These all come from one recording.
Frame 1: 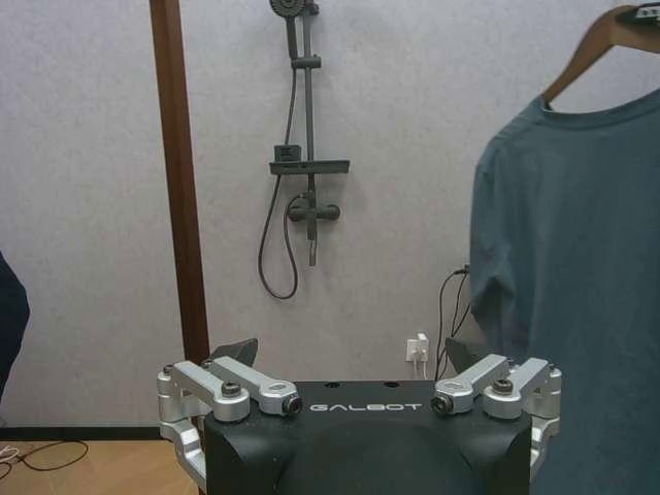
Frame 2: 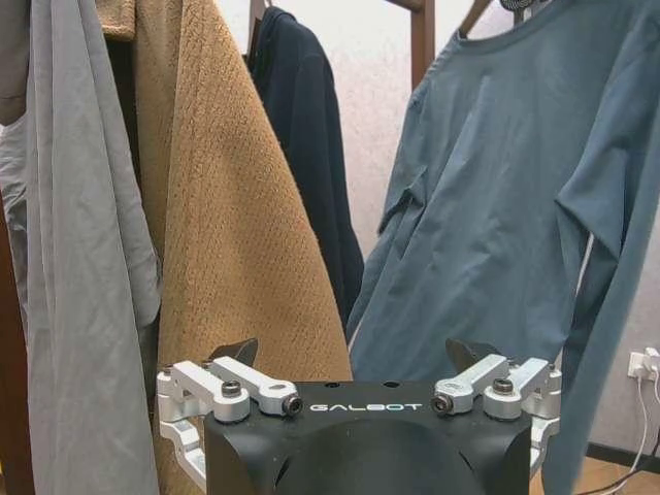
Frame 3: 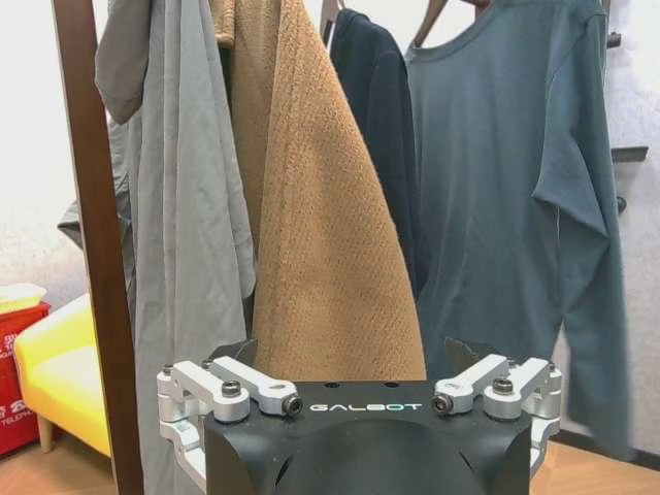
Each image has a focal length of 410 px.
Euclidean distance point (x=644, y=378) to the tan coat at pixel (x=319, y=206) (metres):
1.64
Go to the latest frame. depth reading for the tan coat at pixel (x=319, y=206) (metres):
0.33
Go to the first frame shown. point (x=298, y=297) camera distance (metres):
1.60
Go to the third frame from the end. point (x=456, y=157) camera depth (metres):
1.49
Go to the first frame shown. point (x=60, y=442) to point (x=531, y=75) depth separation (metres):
0.28
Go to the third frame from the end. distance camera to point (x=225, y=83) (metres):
1.49
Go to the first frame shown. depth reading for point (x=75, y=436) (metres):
1.74
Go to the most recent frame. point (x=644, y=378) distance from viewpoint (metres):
1.43
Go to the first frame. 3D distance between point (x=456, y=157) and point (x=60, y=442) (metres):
2.00
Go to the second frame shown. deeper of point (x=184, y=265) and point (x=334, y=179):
point (x=334, y=179)
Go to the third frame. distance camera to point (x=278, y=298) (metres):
0.33
